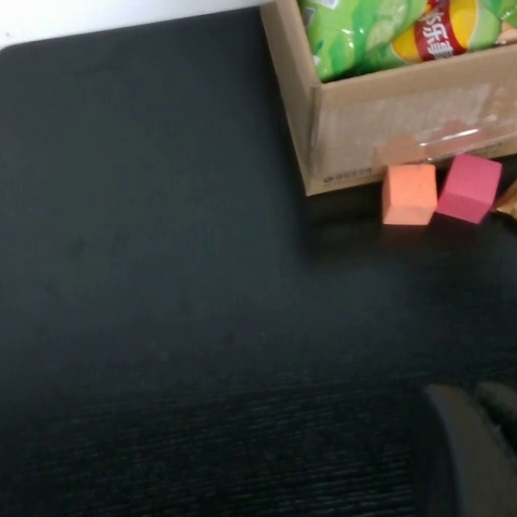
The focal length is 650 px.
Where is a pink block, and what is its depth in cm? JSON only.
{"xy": [469, 193], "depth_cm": 50.6}
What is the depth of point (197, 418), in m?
0.487
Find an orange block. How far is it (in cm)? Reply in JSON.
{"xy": [409, 189], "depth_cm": 51.2}
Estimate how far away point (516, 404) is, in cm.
10.1
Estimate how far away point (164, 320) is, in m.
0.522
